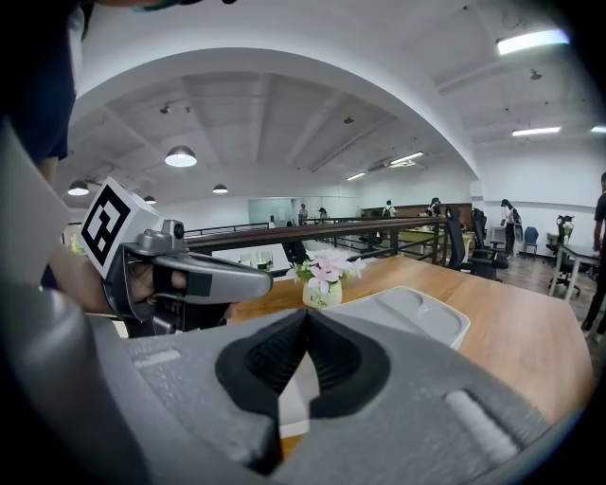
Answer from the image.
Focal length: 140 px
### What distance separates point (242, 214) from the camera? Give it in m. Digits only.
5.18

### Say which is more distant from the camera: point (386, 193) or point (259, 301).
point (386, 193)

### Is point (294, 203) in front of point (185, 291), as seen from the camera?
No

### Is distance camera to point (307, 199) smaller than 2.4 m?
No

### Estimate the camera's range to point (345, 178). Give it in m. Digits only.
5.96

### Checking: how far is point (307, 199) from point (345, 178)? Give it in m. Digits only.
2.01

